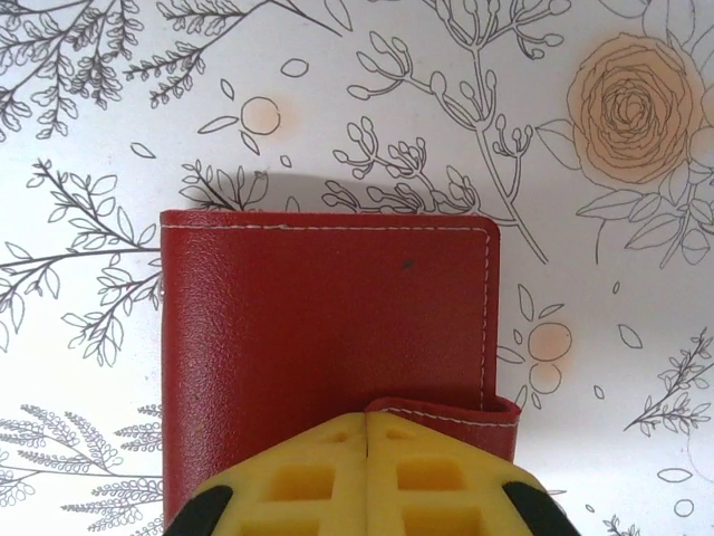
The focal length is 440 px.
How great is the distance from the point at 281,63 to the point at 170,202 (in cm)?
4.1

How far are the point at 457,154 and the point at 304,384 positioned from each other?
66 mm

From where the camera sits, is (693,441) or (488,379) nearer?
(488,379)

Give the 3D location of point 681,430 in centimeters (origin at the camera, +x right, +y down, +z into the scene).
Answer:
(9.3, 4.7, 12.5)

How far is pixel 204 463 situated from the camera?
0.094 meters

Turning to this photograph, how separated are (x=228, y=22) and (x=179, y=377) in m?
0.080

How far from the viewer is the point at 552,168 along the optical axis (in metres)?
0.113

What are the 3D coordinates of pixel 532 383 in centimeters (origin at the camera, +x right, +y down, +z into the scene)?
(4.7, 3.1, 11.7)

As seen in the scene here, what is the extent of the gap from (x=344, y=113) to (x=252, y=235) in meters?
0.038

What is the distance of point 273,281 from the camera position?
92 mm

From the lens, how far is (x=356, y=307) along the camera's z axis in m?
0.095

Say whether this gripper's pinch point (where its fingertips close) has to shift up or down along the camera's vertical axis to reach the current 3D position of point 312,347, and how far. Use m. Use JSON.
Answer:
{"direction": "up", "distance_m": 0.018}

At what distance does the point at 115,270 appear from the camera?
0.100 metres

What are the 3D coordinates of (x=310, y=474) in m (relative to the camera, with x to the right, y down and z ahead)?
(-0.008, 0.034, 0.072)

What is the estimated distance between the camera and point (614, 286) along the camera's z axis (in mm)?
118

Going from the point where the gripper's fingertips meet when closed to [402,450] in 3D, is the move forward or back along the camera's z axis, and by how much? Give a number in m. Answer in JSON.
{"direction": "back", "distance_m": 0.020}

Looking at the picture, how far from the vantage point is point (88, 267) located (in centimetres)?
9.9

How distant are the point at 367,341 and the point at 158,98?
0.236ft

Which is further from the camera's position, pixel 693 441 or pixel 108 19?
pixel 693 441

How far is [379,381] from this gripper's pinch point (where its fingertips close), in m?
0.011

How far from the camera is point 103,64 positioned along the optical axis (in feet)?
0.314

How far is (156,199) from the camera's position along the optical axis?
10.0 centimetres

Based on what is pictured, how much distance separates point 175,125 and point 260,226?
1.30 inches

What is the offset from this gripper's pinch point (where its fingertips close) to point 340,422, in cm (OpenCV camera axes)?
(-0.5, -0.6, -0.9)

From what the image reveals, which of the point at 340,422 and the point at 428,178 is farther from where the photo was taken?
the point at 428,178
